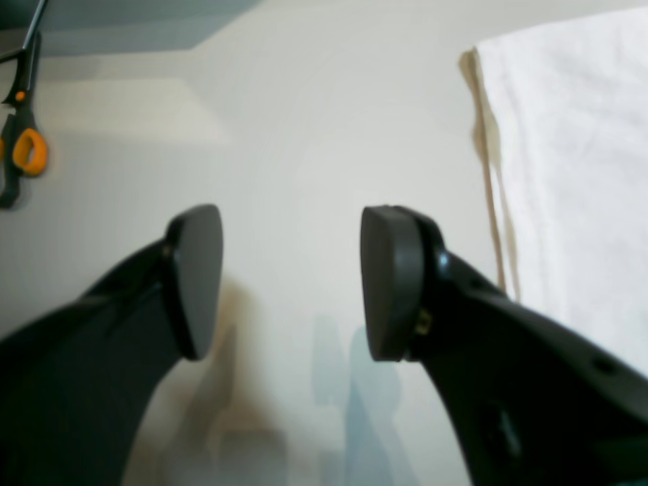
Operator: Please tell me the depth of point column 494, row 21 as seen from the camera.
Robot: Looks like 224 millimetres.
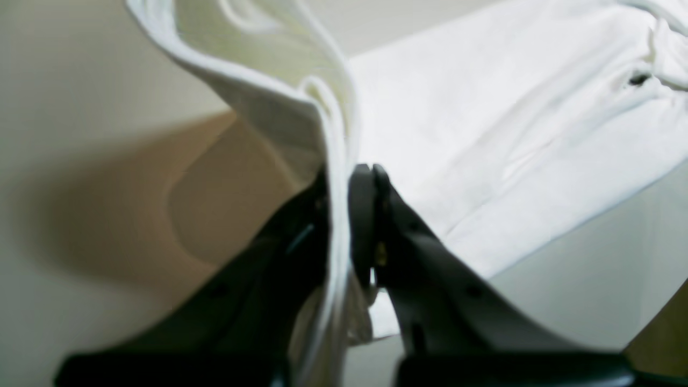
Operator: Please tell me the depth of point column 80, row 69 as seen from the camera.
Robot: Looks like 210 millimetres.
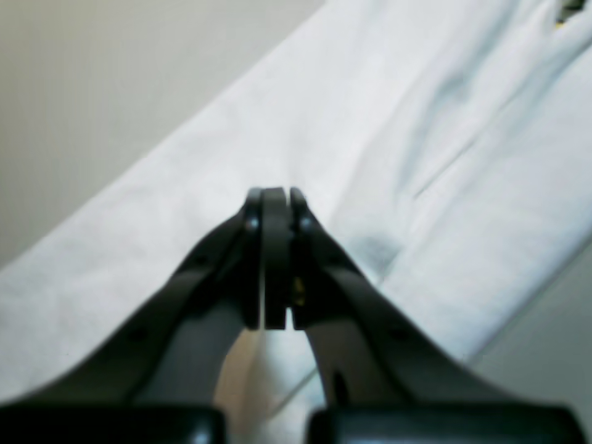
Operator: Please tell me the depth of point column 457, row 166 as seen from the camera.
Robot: Looks like 202 millimetres.
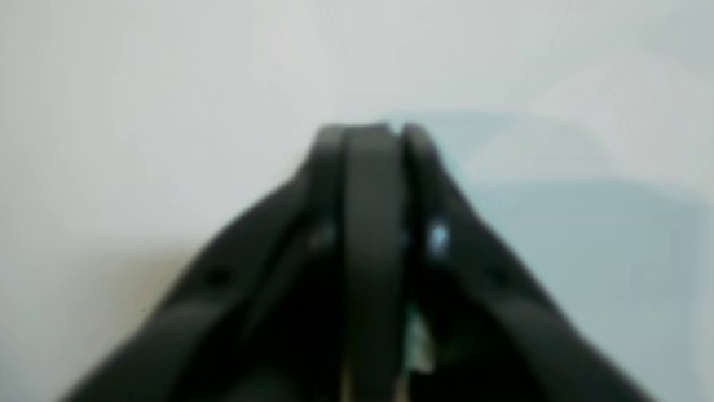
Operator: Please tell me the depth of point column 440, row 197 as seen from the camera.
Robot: Looks like 100 millimetres.
